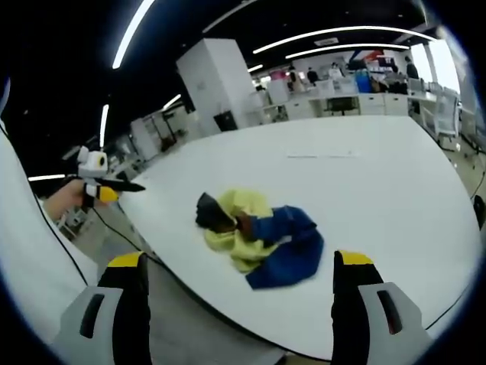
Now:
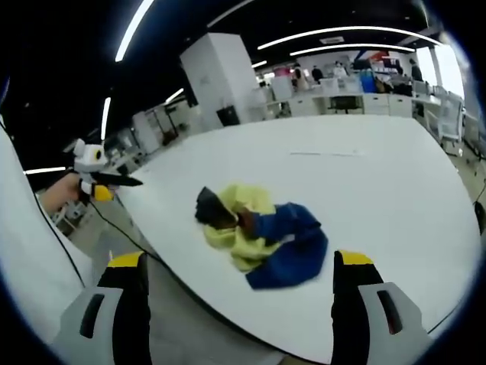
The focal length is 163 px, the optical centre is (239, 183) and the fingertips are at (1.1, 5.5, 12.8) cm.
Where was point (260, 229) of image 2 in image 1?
[258, 231]
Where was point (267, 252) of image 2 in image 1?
[265, 253]
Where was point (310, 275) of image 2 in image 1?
[307, 274]
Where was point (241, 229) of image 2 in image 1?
[240, 232]
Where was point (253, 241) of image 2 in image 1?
[251, 243]
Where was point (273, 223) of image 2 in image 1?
[271, 225]
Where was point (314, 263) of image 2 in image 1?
[310, 263]
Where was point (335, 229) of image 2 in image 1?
[332, 230]
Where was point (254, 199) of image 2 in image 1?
[251, 203]
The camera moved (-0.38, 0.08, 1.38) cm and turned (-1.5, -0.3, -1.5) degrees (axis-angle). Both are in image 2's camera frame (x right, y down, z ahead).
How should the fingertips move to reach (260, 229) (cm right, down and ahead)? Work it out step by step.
Same point in image 1: (258, 231)
Lens distortion: small
With the camera's turn undone = (258, 231) rotated by (1.5, 0.3, 1.5) degrees = (258, 227)
Parallax in x = 258 - 260 = -2 px, too small to triangulate
Depth ≈ 28.8 cm
Right of the camera ≈ 3.9 cm
Down from the camera ≈ 8.4 cm
Offset = (right, down, depth) - fingertips = (3.9, 8.4, 28.8) - (1.1, 5.5, 12.8) = (2.8, 2.9, 16.0) cm
Between the fingers? no
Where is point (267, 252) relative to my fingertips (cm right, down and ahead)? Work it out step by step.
Same point in image 1: (265, 253)
Lens distortion: small
With the camera's turn undone = (265, 253) rotated by (1.5, 0.3, 1.5) degrees = (264, 249)
Parallax in x = 264 - 267 = -3 px, too small to triangulate
Depth ≈ 28.4 cm
Right of the camera ≈ 5.4 cm
Down from the camera ≈ 12.9 cm
Offset = (right, down, depth) - fingertips = (5.4, 12.9, 28.4) - (1.1, 5.5, 12.8) = (4.3, 7.4, 15.6) cm
Between the fingers? no
